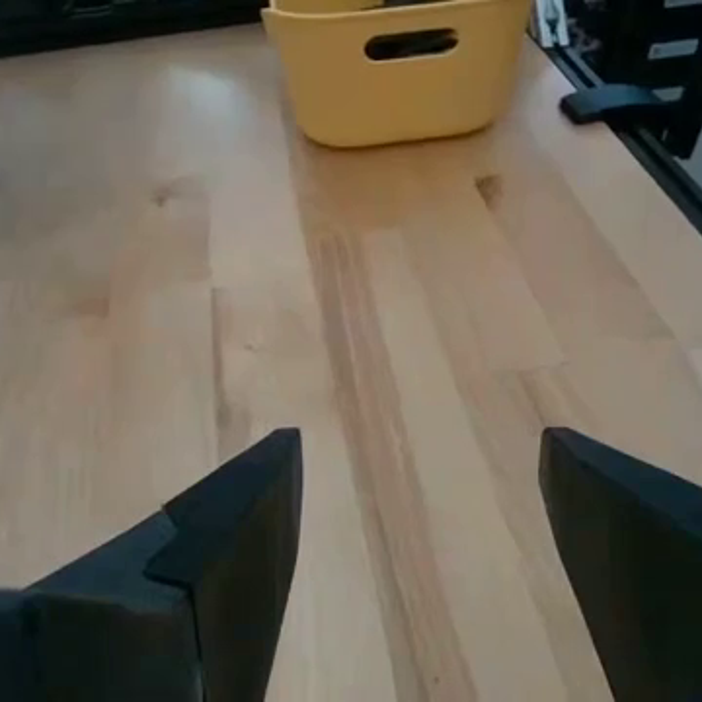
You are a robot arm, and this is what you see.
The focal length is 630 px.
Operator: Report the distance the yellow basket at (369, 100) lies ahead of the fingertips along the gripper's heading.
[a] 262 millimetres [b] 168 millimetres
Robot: a
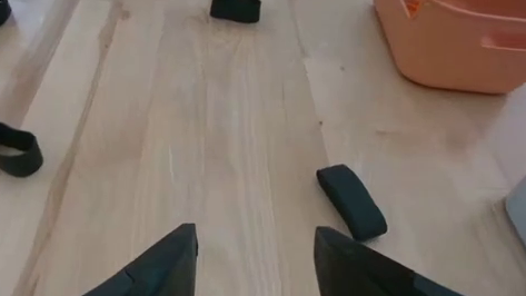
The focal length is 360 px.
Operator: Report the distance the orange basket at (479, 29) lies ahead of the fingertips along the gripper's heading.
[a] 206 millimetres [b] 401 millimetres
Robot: a
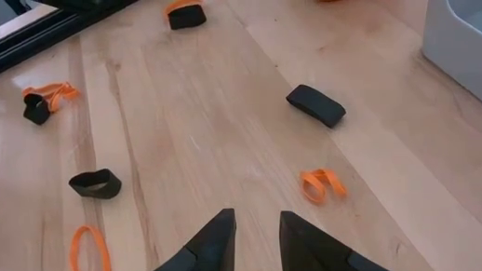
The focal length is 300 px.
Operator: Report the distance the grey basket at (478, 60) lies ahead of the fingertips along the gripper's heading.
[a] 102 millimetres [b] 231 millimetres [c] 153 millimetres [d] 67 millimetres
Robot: c
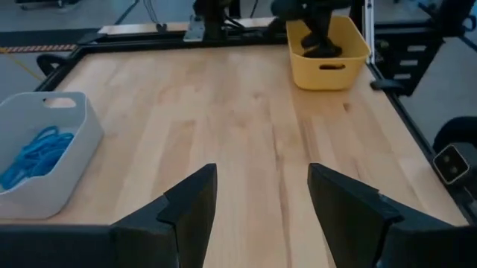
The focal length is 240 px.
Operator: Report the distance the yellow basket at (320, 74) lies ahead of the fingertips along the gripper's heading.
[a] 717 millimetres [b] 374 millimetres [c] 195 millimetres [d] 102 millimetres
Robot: b
